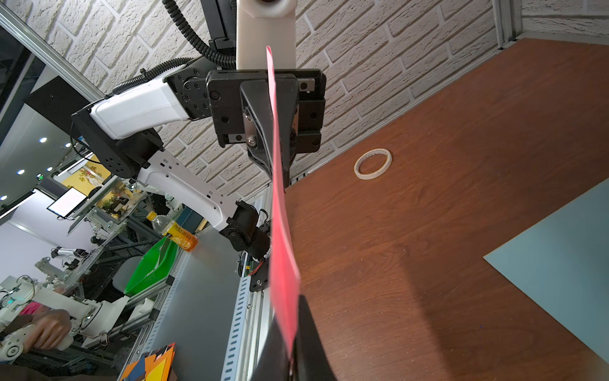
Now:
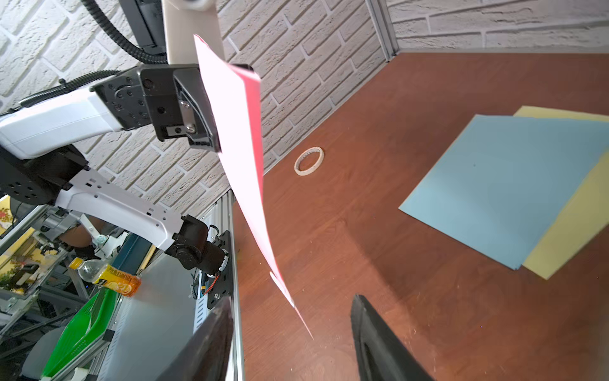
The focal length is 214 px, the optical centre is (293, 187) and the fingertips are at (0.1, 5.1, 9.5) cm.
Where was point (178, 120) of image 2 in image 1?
[240, 129]
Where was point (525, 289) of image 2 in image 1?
out of view
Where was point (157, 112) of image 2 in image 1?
[221, 121]
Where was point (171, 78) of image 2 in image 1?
[237, 90]
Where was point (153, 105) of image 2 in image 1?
[218, 114]
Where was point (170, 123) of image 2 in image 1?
[232, 132]
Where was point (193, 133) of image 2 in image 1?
[253, 147]
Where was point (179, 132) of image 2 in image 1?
[240, 140]
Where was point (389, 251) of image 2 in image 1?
[458, 307]
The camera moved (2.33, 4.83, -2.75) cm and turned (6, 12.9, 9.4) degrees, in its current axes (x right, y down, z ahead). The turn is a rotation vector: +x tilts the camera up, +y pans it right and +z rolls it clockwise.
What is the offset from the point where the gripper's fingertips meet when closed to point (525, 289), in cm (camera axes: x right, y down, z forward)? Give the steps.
Same point in image 1: out of view, so can't triangulate
Depth by eye ≈ 21.6 cm
Right of the camera ≈ 23.4 cm
Down from the camera ≈ 9.6 cm
From the fingertips = (right, down, depth) - fingertips = (23.4, 9.6, 21.6) - (0.1, 5.1, 9.5) = (23.3, 4.5, 12.1) cm
Would closing now pinch that exact spot? no
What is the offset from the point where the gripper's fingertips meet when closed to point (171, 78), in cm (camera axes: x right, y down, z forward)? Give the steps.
Same point in image 1: (237, 90)
Lens distortion: small
Without the rotation = (237, 90) rotated by (-6, -12.9, -9.4) degrees = (170, 123)
Disparity in y = 123 - 78 = 45 px
Pixels from centre = 123 - 187 = -64 px
Depth = (focal length × move down - pixels from centre × move ahead) / disparity = (214 × 4.83 - (-64) × (-2.75)) / 45 = (1033.62 - 176) / 45 = 857.62 / 45 = 19.1 cm
Right of the camera ≈ -11.0 cm
Down from the camera ≈ -9.0 cm
From the fingertips = (right, down, depth) - fingertips = (-11.0, -9.0, 19.1) - (0.1, 5.1, 9.5) = (-11.1, -14.1, 9.6) cm
Would closing now pinch that exact spot? no
